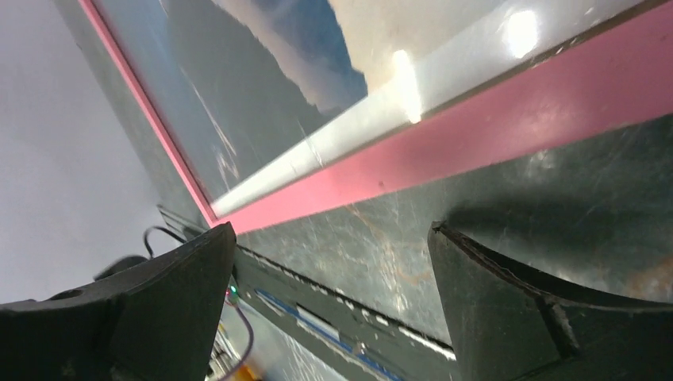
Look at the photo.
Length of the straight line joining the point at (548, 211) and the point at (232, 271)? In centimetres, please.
45.0 centimetres
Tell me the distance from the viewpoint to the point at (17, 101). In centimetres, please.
62.3 centimetres
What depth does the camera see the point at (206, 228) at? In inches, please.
19.7 inches
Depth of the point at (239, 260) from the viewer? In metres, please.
0.441 metres
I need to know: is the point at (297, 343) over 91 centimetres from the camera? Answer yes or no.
no
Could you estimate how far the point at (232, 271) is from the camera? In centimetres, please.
49.2 centimetres
